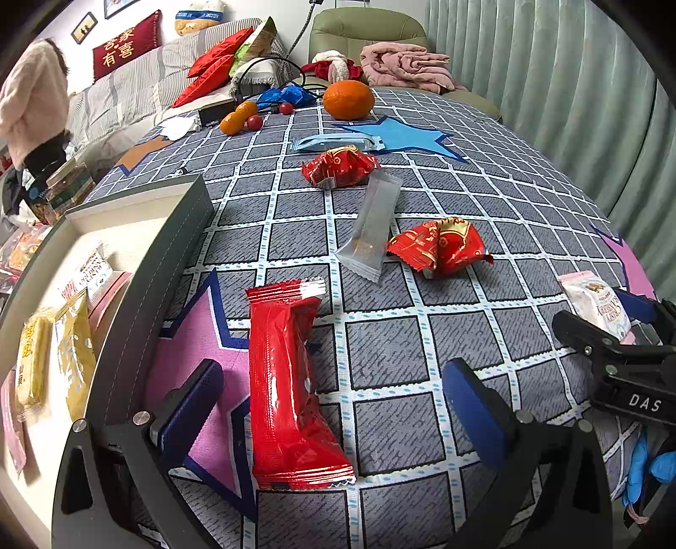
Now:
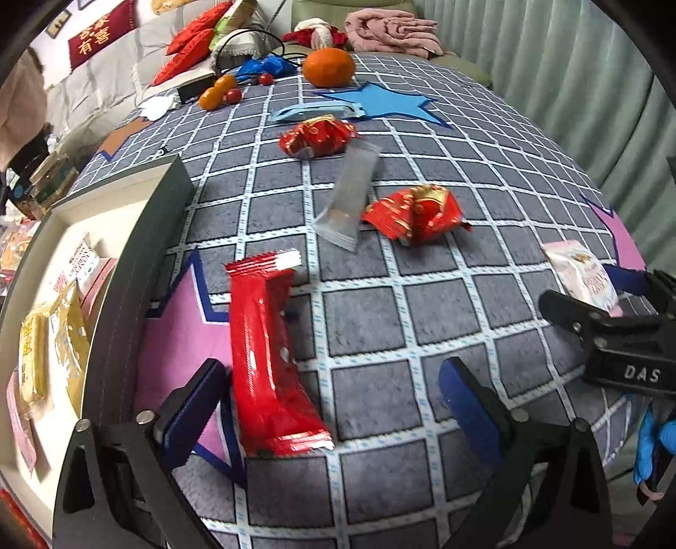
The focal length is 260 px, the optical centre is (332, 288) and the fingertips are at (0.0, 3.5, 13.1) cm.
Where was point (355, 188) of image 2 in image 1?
[379, 220]
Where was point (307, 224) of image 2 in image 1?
[330, 254]
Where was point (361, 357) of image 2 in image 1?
[384, 389]
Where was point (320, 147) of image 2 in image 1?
[342, 177]
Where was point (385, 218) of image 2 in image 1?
[410, 250]
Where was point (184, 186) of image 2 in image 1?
[204, 206]
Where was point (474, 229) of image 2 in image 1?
[494, 262]
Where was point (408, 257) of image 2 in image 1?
[431, 289]
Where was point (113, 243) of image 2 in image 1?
[128, 257]
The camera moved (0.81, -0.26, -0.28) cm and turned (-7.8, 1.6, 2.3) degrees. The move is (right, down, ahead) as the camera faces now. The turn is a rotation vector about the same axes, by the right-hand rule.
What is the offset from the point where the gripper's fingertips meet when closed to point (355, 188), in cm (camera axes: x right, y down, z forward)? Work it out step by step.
In image 1: (379, 220)
Lens distortion: small
With the camera's turn undone = (379, 220) rotated by (7.8, -1.6, -2.3) degrees = (370, 179)
Shift in x = 370 - 355 = 15 px
Pixels from centre = 370 - 332 = 38 px
Depth = (focal length * move right - pixels from centre * move ahead) / shift = (260 * 0.81 - 38 * (-0.28)) / 15 = (210.6 - (-10.64)) / 15 = 221.24 / 15 = 14.7 cm
Right of the camera: about 1.4 cm
Down from the camera: about -6.0 cm
From the fingertips = (right, down, depth) - fingertips = (1.4, -6.0, 14.7) - (0.0, 3.5, 13.1) = (1.4, -9.5, 1.6) cm
Would the fingertips close on that exact spot? no
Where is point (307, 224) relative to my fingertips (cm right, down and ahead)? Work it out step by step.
In image 1: (330, 254)
Lens distortion: small
With the camera's turn undone = (330, 254) rotated by (7.8, -1.6, -2.3) degrees = (320, 217)
Shift in x = 320 - 307 = 13 px
Pixels from centre = 320 - 332 = -12 px
Depth = (focal length * move right - pixels from centre * move ahead) / shift = (260 * 0.81 - (-12) * (-0.28)) / 13 = (210.6 - 3.36) / 13 = 207.24 / 13 = 15.9 cm
Right of the camera = (x - centre x) * depth / focal length = (307 - 332) * 15.9 / 260 = -1.5 cm
Down from the camera = (y - centre y) * depth / focal length = (224 - 288) * 15.9 / 260 = -3.9 cm
From the fingertips = (right, down, depth) - fingertips = (-1.5, -3.9, 15.9) - (0.0, 3.5, 13.1) = (-1.5, -7.4, 2.8) cm
Would the fingertips close on that exact spot? no
